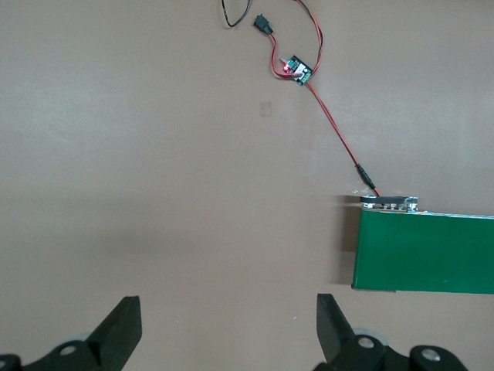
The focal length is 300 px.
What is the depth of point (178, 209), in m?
0.60
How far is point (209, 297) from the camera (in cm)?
62.3
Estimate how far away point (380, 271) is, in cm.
55.5
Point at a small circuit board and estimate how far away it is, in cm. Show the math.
Location: (294, 66)
Endpoints: (282, 58), (308, 79)
Size in the image = √((308 − 282)² + (79 − 58)²) = 33 px
True size ≈ 6.3 cm
Depth = focal length × true size ÷ size in the image = 300 × 6.3 ÷ 33 = 57.3 cm
